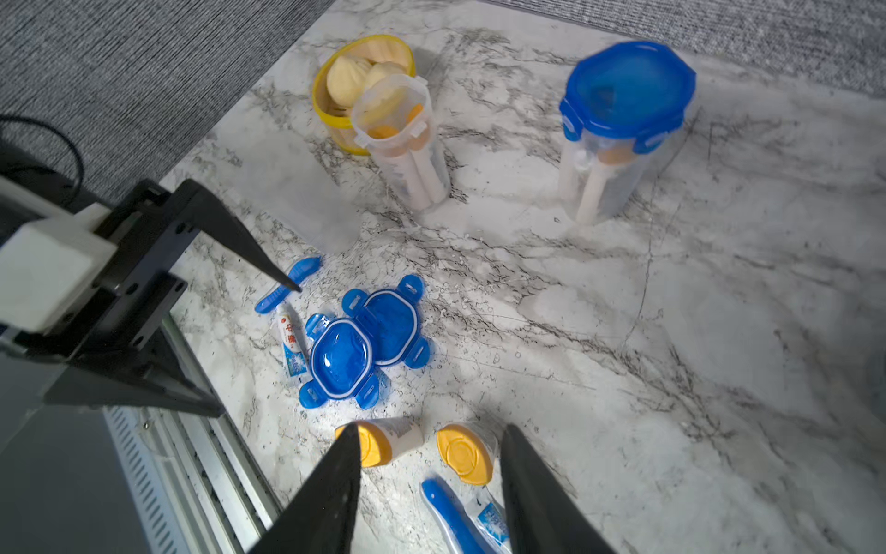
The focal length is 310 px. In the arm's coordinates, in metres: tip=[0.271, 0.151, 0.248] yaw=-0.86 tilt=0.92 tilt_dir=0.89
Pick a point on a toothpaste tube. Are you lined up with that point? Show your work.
Toothpaste tube: pixel (293, 358)
Spot straight below the gripper: (477, 433)
Error right in the picture ≈ -0.228 m
Error up in the picture ≈ 0.069 m
Picture right, in the arm's axes = (cos(yaw), sin(yaw)) = (cos(-0.86), sin(-0.86)) = (0.652, -0.758)
Picture up, in the arm's axes = (-sin(yaw), cos(yaw)) = (0.758, 0.652)
Move = error right × picture right + error up × picture up = -0.228 × (0.652, -0.758) + 0.069 × (0.758, 0.652) = (-0.096, 0.218) m
New position = tip + move = (0.271, 0.151) + (-0.096, 0.218) = (0.175, 0.369) m
Length of the move = √((-0.096)² + 0.218²) = 0.238 m
Lined up (within 0.02 m)? 0.238 ≥ 0.02, so no
